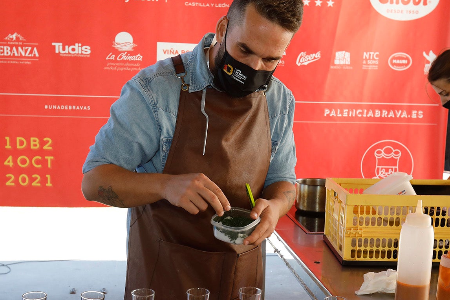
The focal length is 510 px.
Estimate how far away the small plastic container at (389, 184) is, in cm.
209.6
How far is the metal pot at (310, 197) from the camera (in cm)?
288.5
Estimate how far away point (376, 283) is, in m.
1.79
